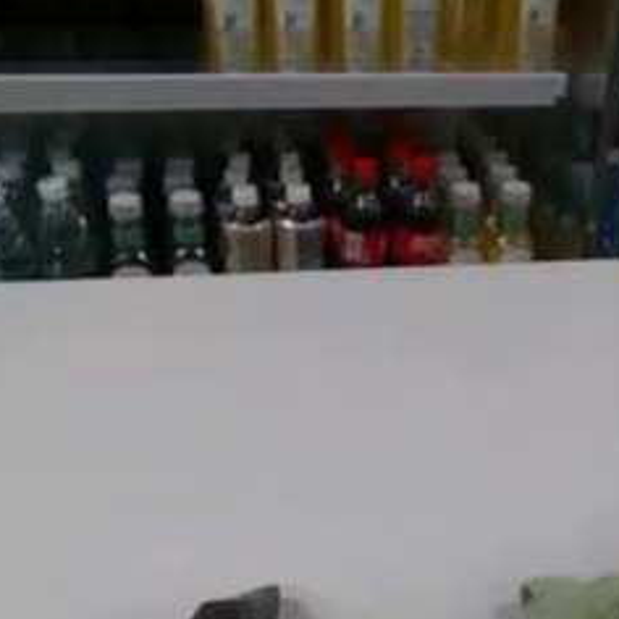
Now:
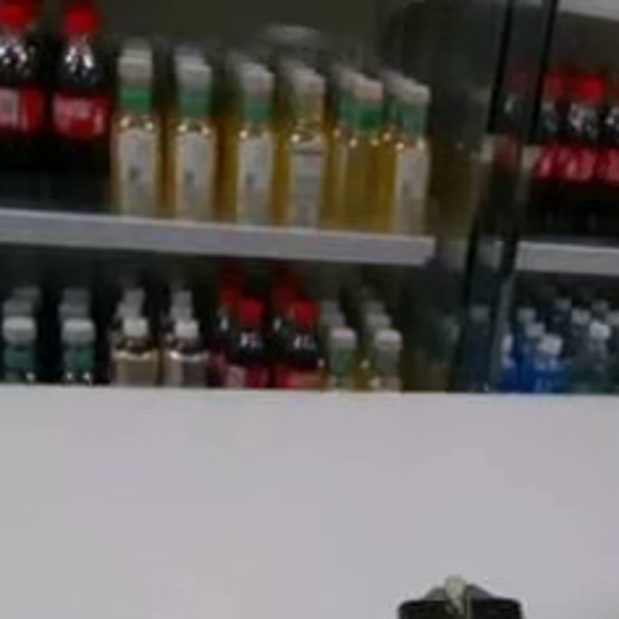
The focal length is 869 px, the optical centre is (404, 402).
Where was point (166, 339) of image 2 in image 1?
[278, 207]
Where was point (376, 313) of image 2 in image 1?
[500, 163]
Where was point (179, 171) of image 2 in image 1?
[279, 15]
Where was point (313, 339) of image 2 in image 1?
[434, 196]
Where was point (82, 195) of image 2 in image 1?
[177, 51]
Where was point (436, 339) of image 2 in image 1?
[567, 189]
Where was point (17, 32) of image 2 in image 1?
out of view
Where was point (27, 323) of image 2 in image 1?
[133, 199]
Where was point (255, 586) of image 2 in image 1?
[463, 529]
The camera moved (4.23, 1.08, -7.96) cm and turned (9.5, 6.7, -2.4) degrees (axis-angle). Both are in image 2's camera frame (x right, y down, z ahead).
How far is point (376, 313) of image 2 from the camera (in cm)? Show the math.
Match in image 1: (500, 163)
Lens distortion: small
Without the rotation = (500, 163) rotated by (-9.5, -6.7, 2.4) degrees = (403, 316)
Disparity in x = 403 − 376 = 27 px
Pixels from centre = 403 − 404 = -1 px
Depth = (focal length × move right − pixels from centre × move ahead) / disparity = (869 × 4.23 − (-1) × (-7.96)) / 27 = (3675.87 − 7.96) / 27 = 3667.91 / 27 = 135.8 cm
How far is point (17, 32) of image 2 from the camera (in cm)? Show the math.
Match in image 1: out of view, so can't triangulate
Depth by eye ≈ 100.8 cm
